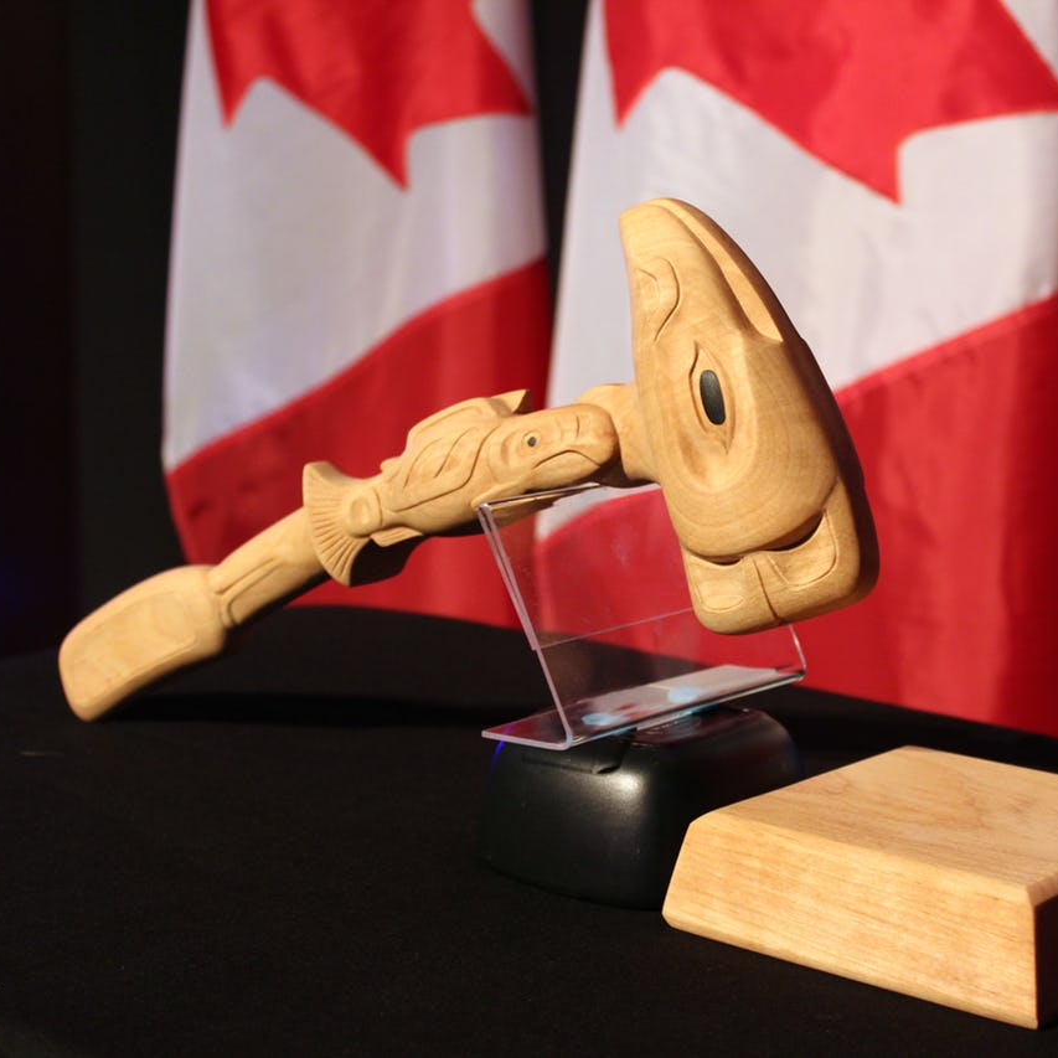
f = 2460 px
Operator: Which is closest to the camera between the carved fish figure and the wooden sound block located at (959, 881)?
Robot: the wooden sound block
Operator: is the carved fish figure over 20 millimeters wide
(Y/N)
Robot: Y
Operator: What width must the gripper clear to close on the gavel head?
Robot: about 61 millimeters
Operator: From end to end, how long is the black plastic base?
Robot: about 108 millimeters
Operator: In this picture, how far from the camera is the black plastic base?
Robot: about 798 millimeters
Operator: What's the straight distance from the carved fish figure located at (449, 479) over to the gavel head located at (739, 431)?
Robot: about 137 millimeters
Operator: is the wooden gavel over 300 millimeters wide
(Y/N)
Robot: N
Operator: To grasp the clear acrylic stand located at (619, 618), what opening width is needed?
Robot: about 92 millimeters
